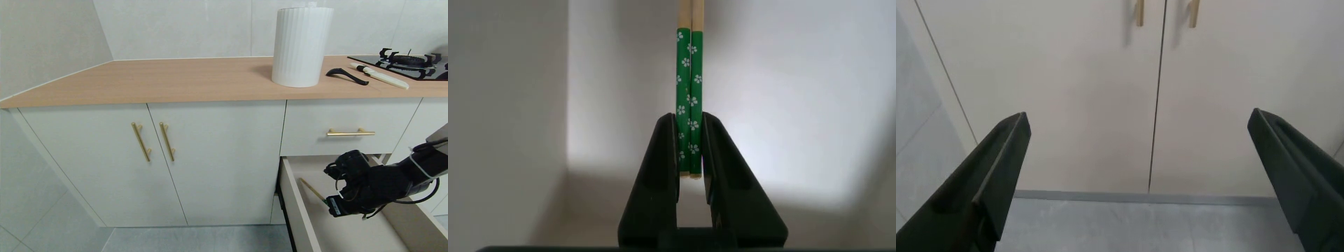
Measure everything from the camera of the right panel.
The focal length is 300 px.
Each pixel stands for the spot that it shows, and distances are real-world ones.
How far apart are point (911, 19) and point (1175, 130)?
527mm

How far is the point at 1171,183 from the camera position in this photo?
739mm

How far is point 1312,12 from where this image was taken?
455 mm

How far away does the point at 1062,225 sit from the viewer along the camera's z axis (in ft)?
2.687

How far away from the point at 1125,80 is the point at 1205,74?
0.147 meters

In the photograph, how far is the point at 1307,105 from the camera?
56.6 centimetres

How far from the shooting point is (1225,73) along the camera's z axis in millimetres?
533

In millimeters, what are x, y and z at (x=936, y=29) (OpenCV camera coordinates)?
(-320, -168, 508)

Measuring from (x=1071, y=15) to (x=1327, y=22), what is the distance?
0.407 m

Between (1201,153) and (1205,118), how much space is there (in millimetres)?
99

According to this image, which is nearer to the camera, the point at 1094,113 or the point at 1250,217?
the point at 1094,113

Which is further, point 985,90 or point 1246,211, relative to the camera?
point 1246,211

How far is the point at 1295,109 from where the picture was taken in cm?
57.3

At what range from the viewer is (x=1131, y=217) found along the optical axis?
32.96 inches

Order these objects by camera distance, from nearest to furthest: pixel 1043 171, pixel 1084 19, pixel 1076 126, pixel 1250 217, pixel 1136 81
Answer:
pixel 1084 19, pixel 1136 81, pixel 1076 126, pixel 1043 171, pixel 1250 217

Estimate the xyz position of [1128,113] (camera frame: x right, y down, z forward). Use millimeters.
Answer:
(16, -27, 601)

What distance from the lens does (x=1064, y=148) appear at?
67.6 centimetres

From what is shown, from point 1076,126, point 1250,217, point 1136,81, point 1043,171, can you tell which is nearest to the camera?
point 1136,81

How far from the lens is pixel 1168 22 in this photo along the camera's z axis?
0.480 m

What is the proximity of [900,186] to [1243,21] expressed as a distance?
646mm

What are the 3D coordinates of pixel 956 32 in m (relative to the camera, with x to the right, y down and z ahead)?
(-0.285, -0.163, 0.509)

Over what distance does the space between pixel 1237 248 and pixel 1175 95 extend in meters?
0.480
